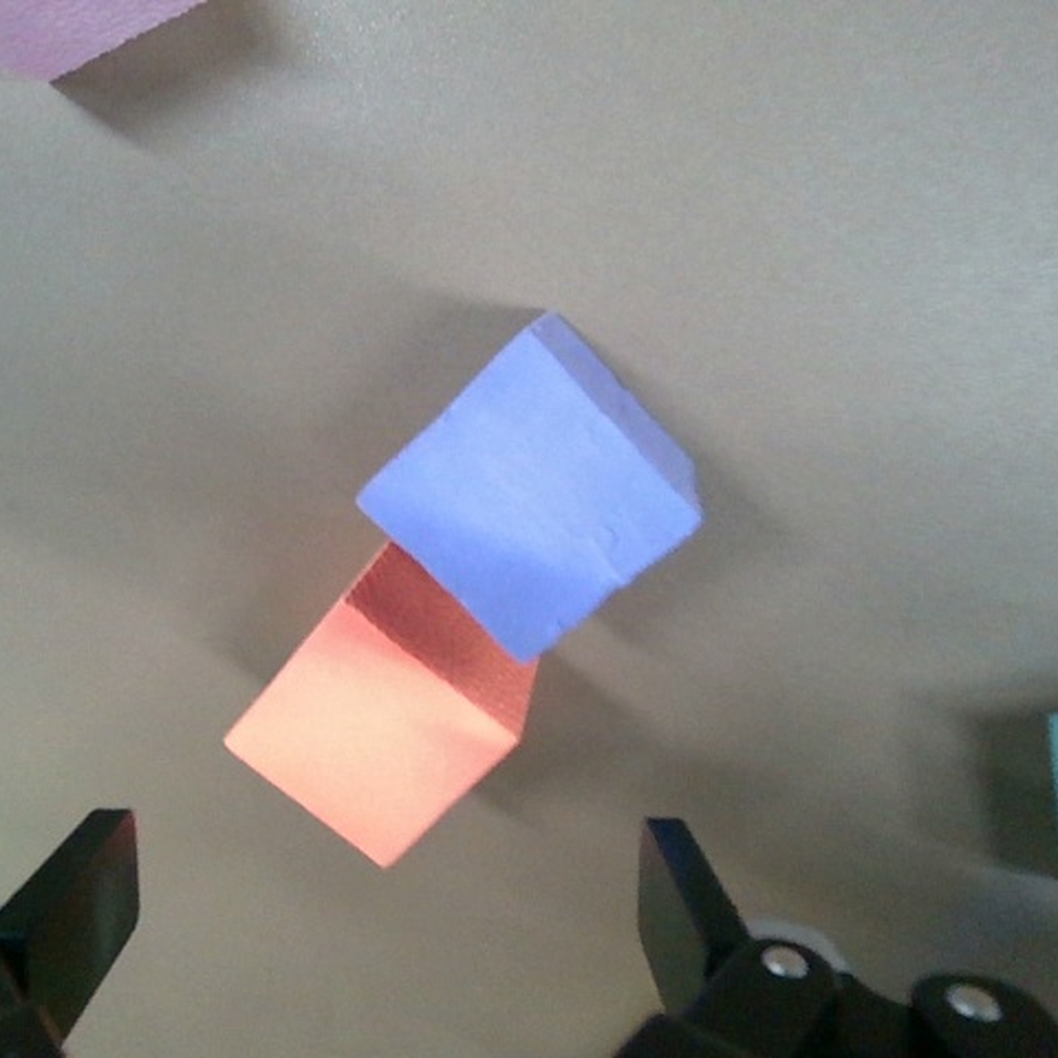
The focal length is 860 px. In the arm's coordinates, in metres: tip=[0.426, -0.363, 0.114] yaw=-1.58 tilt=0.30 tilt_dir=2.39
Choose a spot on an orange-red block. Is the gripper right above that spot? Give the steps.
Orange-red block: pixel (400, 704)
Where the gripper would land: (452, 705)
Error right in the image ≈ -0.015 m
Error up in the image ≈ 0.000 m
Image right, in the arm's axes = (cos(yaw), sin(yaw)) = (cos(-1.58), sin(-1.58)) = (-0.009, -1.000)
Image up, in the arm's axes = (-sin(yaw), cos(yaw)) = (1.000, -0.009)
Move = error right * image right + error up * image up = -0.015 * (-0.009, -1.000) + 0.000 * (1.000, -0.009) = (0.000, 0.015) m
New position = tip + move = (0.426, -0.363) + (0.000, 0.015) = (0.426, -0.348) m
Distance to move = sqrt(0.000^2 + 0.015^2) = 0.015 m
Lined up (within 0.02 m)? 0.015 < 0.02, so yes
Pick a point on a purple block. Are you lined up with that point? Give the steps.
Purple block: pixel (547, 490)
Where the gripper would land: (452, 705)
Error right in the image ≈ 0.023 m
Error up in the image ≈ 0.059 m
Image right, in the arm's axes = (cos(yaw), sin(yaw)) = (cos(-1.58), sin(-1.58)) = (-0.009, -1.000)
Image up, in the arm's axes = (-sin(yaw), cos(yaw)) = (1.000, -0.009)
Move = error right * image right + error up * image up = 0.023 * (-0.009, -1.000) + 0.059 * (1.000, -0.009) = (0.059, -0.024) m
New position = tip + move = (0.426, -0.363) + (0.059, -0.024) = (0.485, -0.387) m
Distance to move = sqrt(0.059^2 + (-0.024)^2) = 0.064 m
Lined up (within 0.02 m)? 0.064 >= 0.02, so no
